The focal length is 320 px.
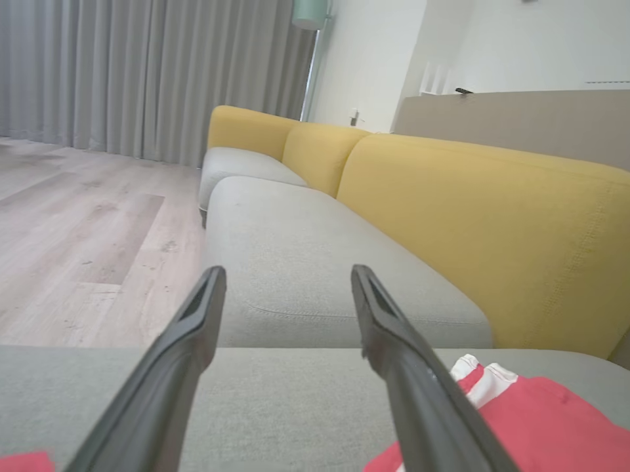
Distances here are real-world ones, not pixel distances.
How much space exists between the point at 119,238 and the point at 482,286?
136.8cm

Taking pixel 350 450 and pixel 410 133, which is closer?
pixel 350 450

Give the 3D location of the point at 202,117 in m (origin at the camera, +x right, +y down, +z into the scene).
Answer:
(-1.131, -1.198, 3.170)

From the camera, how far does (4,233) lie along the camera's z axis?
1116 mm

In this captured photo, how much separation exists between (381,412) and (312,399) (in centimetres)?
6.6

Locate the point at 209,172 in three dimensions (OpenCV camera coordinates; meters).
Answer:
(-0.539, -0.324, 1.611)

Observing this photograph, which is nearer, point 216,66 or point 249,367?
point 249,367

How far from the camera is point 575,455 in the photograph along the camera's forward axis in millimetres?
248

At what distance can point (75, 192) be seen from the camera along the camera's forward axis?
67.96 inches

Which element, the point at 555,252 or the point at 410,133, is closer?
the point at 555,252

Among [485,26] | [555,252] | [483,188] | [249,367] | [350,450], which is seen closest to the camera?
[350,450]

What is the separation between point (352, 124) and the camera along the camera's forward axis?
2.27 meters

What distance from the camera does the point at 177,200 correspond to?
204.8 cm

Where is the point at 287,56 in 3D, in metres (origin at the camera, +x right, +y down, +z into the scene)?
(-0.284, -1.805, 3.250)

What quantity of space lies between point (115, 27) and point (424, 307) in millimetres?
3496

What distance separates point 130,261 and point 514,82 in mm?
1772

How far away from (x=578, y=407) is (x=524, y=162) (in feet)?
2.02

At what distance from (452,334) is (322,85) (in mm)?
2778

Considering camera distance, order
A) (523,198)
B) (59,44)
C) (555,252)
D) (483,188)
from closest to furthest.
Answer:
1. (555,252)
2. (523,198)
3. (483,188)
4. (59,44)

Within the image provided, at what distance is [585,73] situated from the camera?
1202 mm

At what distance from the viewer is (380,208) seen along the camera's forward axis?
4.063 ft

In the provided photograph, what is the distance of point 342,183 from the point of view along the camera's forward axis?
159.6 cm

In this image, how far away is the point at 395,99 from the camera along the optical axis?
1816 mm
